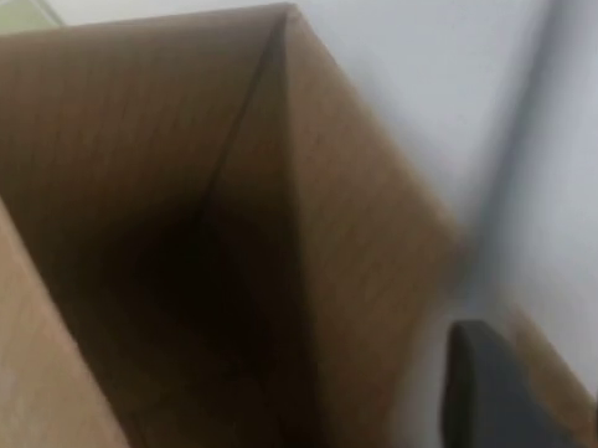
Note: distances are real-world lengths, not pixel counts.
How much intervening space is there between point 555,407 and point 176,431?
0.20 metres

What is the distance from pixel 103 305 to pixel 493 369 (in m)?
0.32

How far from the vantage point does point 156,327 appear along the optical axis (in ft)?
1.29

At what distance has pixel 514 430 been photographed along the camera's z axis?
0.08 m

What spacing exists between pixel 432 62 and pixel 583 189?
93mm

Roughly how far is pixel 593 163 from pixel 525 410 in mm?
254

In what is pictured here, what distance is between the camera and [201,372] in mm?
386

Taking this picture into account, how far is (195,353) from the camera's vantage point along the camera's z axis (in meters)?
0.39

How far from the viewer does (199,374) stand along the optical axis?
0.39m

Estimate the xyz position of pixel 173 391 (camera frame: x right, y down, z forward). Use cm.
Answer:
(-6.4, 8.5, 37.6)

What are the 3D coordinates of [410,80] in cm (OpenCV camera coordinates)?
(5.5, -7.1, 37.3)

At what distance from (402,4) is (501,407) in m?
0.31

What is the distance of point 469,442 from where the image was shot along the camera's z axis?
0.269ft

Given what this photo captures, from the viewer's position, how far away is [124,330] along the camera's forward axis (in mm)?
386

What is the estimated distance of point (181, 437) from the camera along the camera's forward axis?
0.36 meters

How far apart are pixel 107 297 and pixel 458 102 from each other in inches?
8.06

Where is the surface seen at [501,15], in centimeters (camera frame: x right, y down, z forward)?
(8.9, -9.2, 33.6)

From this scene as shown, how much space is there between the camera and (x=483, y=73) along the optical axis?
34.6 centimetres
